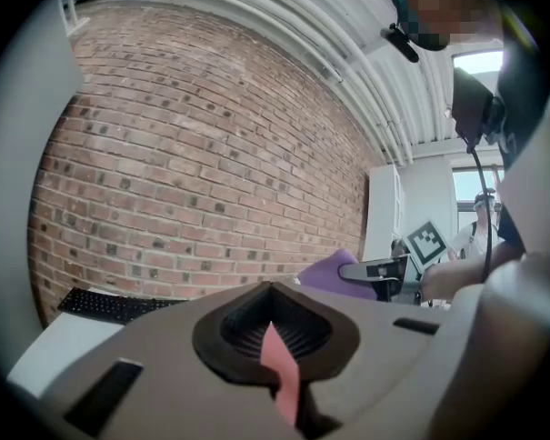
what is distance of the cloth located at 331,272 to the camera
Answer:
10.0 inches
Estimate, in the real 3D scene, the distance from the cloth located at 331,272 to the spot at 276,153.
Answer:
24.3 inches
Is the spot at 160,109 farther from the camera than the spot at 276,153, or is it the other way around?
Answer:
the spot at 276,153
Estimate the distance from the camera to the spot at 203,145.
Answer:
18.3 inches
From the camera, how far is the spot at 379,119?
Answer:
45.3 inches
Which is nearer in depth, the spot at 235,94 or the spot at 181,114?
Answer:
the spot at 181,114
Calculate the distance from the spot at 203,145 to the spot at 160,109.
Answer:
9.7 inches
